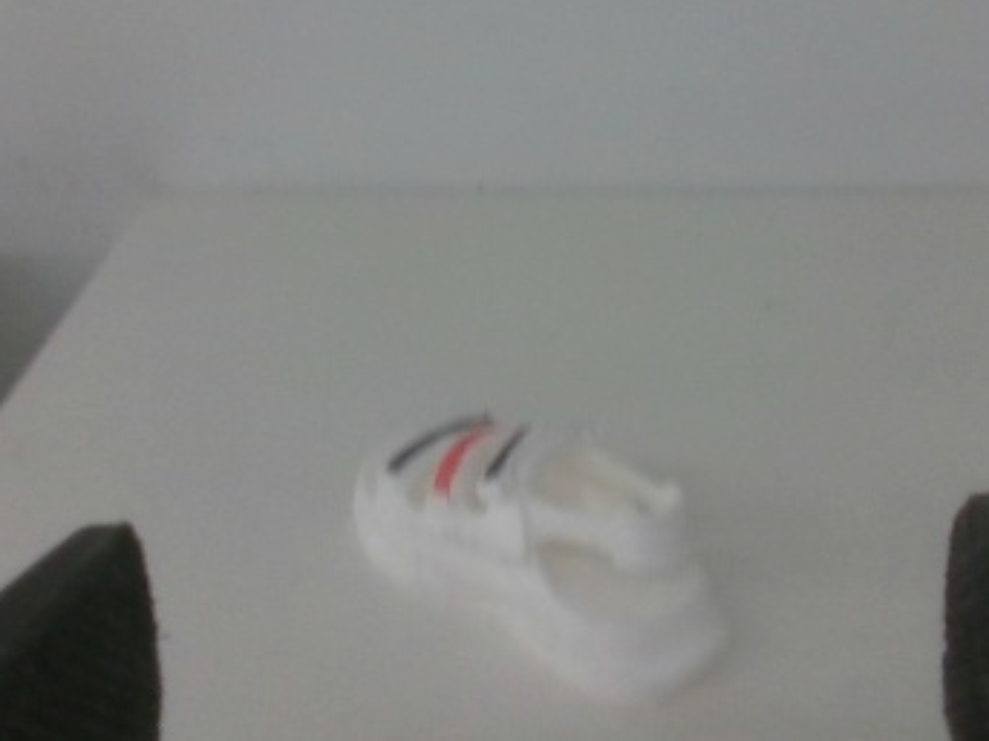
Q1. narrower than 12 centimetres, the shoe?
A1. yes

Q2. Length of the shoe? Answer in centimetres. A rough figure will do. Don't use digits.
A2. eleven centimetres

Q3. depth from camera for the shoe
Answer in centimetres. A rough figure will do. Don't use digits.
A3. thirty-six centimetres

